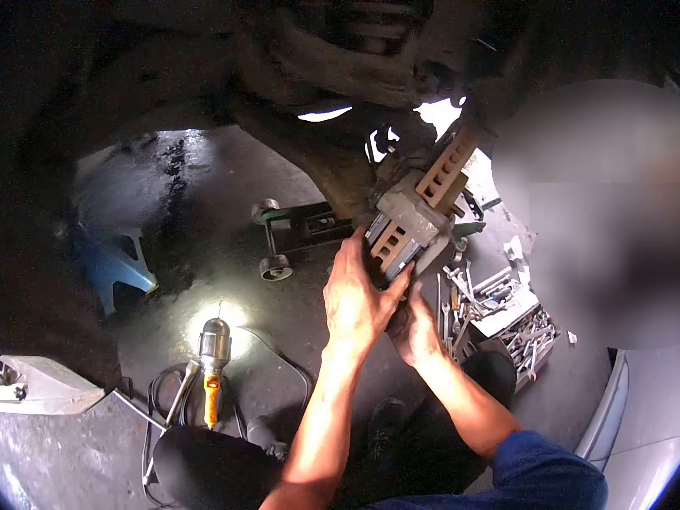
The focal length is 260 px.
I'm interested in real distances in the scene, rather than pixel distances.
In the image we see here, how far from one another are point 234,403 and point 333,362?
0.469 metres

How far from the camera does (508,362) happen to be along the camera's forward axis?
0.722 metres

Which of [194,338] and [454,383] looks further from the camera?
[194,338]

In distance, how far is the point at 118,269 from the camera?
552mm

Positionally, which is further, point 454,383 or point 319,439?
point 454,383

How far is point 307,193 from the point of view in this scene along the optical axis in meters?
0.960

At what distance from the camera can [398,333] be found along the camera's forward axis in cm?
39.6

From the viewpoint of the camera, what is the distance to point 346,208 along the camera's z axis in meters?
0.497

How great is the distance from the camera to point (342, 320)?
0.297 m

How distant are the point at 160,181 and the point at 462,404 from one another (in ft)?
3.801

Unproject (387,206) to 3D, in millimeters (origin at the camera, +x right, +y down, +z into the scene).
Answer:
(48, -48, 257)

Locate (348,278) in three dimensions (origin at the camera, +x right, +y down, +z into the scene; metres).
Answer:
(0.010, 0.026, 0.290)

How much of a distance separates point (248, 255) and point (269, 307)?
0.590 ft

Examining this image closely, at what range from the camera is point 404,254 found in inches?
11.21

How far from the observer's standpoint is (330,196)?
1.665 ft

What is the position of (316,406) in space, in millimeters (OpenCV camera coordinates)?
(-28, 192, 293)

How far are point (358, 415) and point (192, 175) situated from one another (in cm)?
103.8

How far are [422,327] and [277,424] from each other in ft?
1.667

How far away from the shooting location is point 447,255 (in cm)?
95.7

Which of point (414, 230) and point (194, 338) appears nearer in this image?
point (414, 230)

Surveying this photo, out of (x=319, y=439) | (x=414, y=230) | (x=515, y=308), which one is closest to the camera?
(x=414, y=230)

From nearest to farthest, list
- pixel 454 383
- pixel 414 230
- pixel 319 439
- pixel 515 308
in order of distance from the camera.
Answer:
pixel 414 230 → pixel 319 439 → pixel 454 383 → pixel 515 308

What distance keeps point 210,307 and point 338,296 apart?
559 mm
